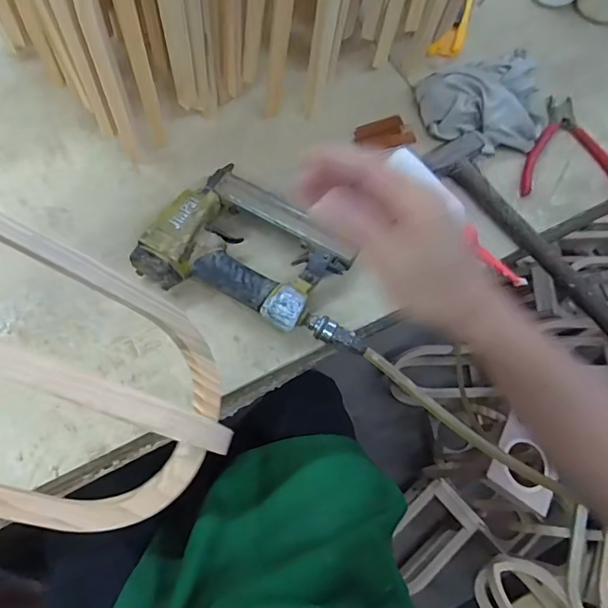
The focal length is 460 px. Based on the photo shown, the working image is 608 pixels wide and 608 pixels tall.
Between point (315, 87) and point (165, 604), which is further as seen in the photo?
point (315, 87)

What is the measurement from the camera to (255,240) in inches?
18.98

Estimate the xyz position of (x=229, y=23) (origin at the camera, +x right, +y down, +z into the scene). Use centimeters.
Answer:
(-7.5, -27.1, 45.2)

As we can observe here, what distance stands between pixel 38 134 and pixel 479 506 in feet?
3.266

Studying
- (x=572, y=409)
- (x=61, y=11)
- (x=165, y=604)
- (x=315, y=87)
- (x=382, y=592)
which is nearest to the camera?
(x=572, y=409)

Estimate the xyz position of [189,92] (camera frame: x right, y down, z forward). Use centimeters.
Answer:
(-12.4, -22.2, 48.3)

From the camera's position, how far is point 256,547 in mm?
484

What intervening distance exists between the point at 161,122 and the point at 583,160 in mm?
477

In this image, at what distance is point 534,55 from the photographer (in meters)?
0.640

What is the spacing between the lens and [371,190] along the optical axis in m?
0.267

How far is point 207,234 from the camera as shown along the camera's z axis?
455 mm

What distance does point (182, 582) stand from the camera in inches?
17.24

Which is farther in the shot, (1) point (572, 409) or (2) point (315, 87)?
(2) point (315, 87)

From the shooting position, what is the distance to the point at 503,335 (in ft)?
0.974

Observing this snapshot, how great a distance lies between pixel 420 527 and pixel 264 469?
662 mm

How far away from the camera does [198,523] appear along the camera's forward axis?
19.61 inches

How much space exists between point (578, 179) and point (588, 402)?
358mm

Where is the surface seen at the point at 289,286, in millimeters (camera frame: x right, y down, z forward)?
(-16, -15, 436)

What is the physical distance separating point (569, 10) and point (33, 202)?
0.731 meters

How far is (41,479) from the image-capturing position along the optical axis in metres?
0.381

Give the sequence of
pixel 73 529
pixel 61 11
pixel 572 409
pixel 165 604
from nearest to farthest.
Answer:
pixel 73 529, pixel 572 409, pixel 61 11, pixel 165 604

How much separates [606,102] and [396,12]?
31.2 centimetres

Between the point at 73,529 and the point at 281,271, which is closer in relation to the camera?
the point at 73,529
